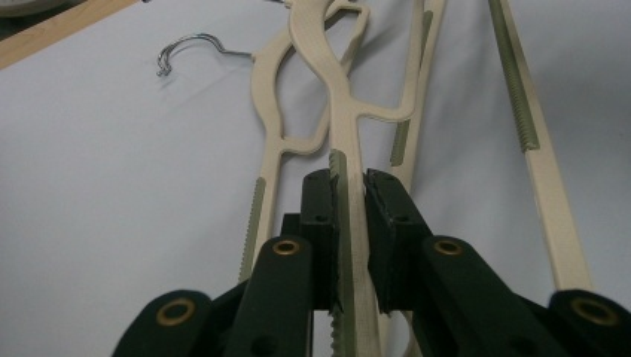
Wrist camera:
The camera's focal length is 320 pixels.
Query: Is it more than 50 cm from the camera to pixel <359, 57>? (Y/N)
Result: N
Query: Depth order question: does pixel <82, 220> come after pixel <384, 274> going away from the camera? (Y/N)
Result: Y
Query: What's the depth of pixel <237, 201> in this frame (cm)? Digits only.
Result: 19.1
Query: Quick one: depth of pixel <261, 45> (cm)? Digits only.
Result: 26.2
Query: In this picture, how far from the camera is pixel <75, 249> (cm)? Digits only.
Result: 18.5
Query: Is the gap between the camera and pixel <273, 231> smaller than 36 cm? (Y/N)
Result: Y
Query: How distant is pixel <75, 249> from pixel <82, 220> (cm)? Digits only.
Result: 1.8
